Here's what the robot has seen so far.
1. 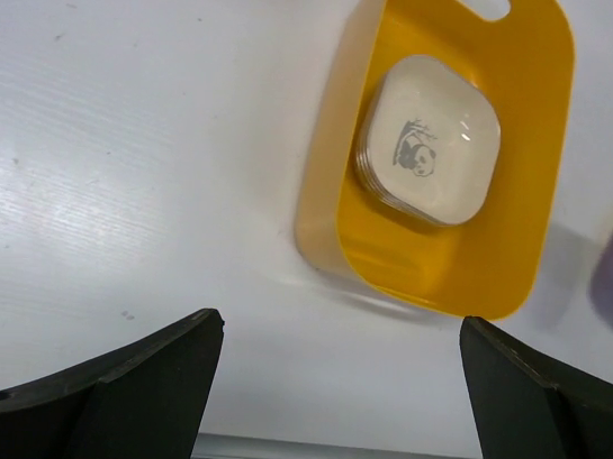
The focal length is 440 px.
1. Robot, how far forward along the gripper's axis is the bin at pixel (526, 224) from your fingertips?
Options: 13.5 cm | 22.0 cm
22.0 cm
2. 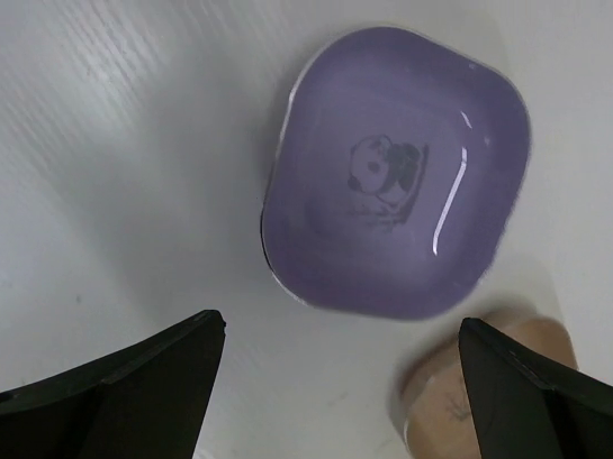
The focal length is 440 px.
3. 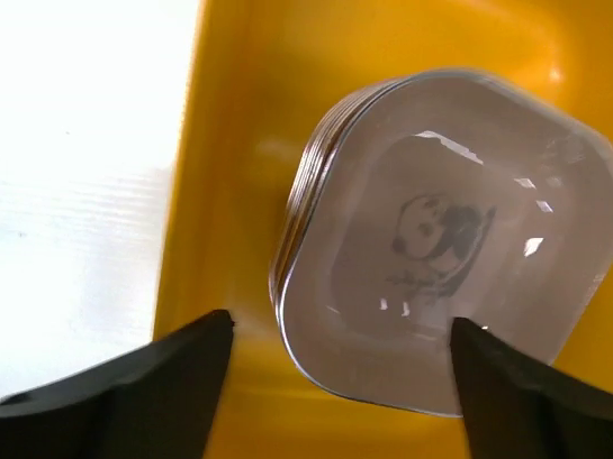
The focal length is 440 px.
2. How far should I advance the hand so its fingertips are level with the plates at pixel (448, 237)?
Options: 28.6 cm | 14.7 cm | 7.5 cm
7.5 cm
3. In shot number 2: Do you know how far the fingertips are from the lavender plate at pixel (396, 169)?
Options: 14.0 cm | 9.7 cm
14.0 cm
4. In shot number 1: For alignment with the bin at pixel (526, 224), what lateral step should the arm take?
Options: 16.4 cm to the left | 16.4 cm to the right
16.4 cm to the right
